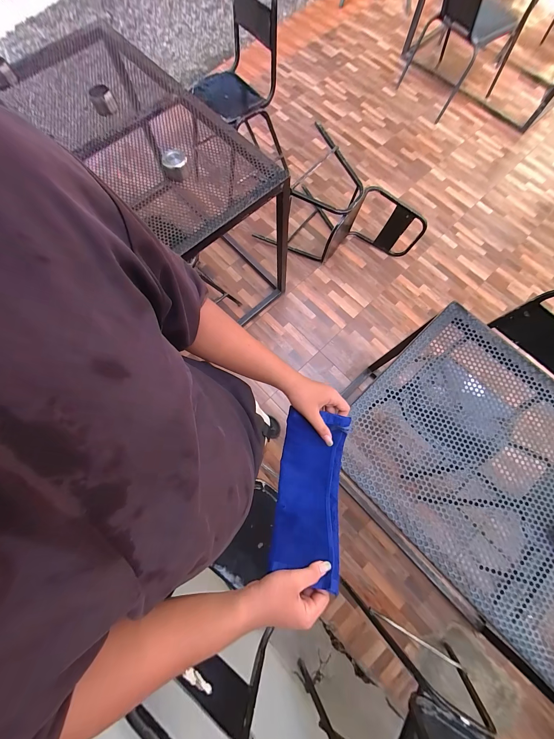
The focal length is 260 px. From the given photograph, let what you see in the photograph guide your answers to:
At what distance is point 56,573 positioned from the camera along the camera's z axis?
0.505 feet

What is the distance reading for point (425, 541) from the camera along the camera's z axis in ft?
2.00

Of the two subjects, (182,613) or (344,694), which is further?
(344,694)

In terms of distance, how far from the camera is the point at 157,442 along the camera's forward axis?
20.4cm

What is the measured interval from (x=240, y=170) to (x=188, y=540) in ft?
3.72

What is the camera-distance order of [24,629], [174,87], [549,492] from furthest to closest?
1. [174,87]
2. [549,492]
3. [24,629]

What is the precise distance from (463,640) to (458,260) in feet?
6.45

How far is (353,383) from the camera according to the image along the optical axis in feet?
4.57

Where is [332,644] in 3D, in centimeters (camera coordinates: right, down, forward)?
(24.8, 122.7, 114.8)

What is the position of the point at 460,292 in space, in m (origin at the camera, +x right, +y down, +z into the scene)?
(1.101, -0.465, 1.548)

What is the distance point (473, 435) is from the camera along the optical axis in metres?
0.68

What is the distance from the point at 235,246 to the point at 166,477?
166.3 cm

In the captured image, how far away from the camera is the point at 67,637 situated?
0.528 feet

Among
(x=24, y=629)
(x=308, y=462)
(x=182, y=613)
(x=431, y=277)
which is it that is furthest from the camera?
(x=431, y=277)

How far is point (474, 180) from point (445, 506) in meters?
2.25

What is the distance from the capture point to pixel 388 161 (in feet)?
6.08

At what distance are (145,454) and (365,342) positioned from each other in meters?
1.43

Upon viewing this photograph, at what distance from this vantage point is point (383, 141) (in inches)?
74.66

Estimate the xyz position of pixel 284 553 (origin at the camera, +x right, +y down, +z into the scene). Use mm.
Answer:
(13, 307, 430)

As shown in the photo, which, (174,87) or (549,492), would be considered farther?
(174,87)

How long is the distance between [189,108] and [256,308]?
0.85 m

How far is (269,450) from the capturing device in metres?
1.35

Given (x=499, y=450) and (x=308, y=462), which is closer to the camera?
(x=308, y=462)
